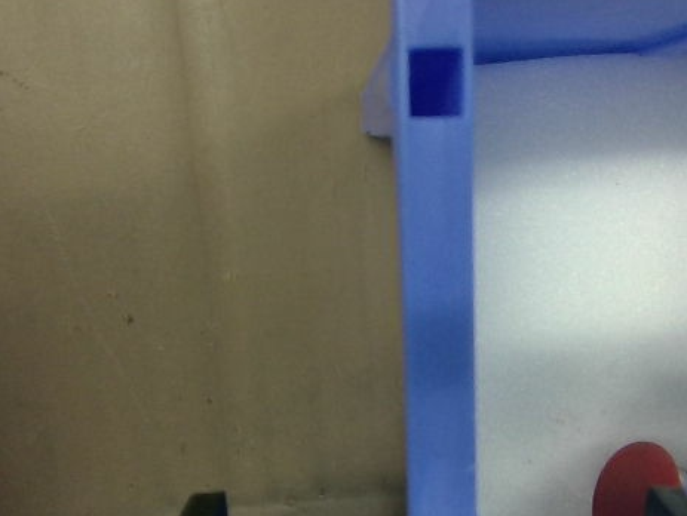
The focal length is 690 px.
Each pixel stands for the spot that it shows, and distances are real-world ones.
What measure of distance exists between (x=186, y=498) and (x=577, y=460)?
0.469 feet

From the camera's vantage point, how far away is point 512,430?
0.229 meters

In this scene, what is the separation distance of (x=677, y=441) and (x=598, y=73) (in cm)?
12.7

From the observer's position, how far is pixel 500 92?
0.691ft

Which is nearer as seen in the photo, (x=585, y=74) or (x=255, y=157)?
(x=585, y=74)

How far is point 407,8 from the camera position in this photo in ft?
0.323

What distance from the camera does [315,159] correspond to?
0.782 ft

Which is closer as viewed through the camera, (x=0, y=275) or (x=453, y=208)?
(x=453, y=208)

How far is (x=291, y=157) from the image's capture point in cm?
23.8

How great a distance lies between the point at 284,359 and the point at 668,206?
0.141m

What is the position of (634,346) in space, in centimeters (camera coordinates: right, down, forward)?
(9.7, 3.0, 22.4)

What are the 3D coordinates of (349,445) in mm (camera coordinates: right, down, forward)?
(2, 70, 256)

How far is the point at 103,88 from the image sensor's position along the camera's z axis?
234 millimetres

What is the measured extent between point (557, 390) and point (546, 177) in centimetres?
7.2

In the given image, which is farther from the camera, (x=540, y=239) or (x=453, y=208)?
(x=540, y=239)

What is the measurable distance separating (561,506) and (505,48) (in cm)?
15.5

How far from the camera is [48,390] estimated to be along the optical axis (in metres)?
0.251

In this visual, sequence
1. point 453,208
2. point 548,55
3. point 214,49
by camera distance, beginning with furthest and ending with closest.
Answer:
point 214,49
point 548,55
point 453,208

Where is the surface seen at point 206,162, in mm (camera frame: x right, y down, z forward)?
(-47, -33, 238)

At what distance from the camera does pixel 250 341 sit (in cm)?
24.9

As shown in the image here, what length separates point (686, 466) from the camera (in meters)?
0.230

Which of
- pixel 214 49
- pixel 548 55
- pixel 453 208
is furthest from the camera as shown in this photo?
pixel 214 49

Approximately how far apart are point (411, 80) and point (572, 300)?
143 mm
